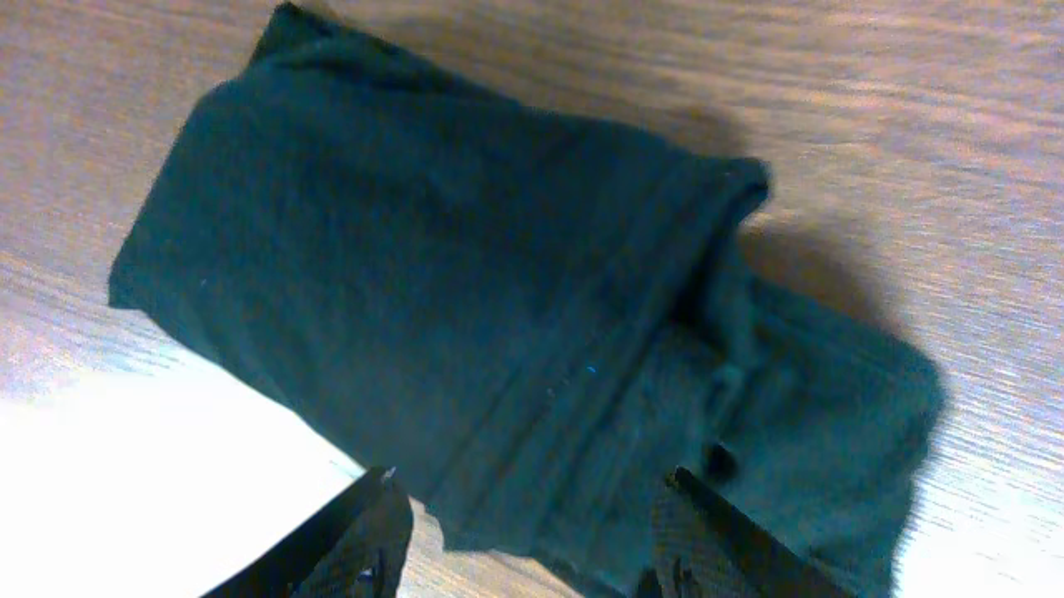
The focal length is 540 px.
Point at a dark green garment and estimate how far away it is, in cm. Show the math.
Pixel: (438, 254)
Endpoints: (147, 202), (921, 460)
Apparent size = √((921 - 147)² + (460 - 202)²) = 816 px
True size ≈ 25.2 cm
Depth = focal length · true size / apparent size = 540 · 25.2 / 816 = 16.7 cm
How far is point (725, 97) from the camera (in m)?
0.161
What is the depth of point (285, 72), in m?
0.174
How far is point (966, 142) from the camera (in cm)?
14.0
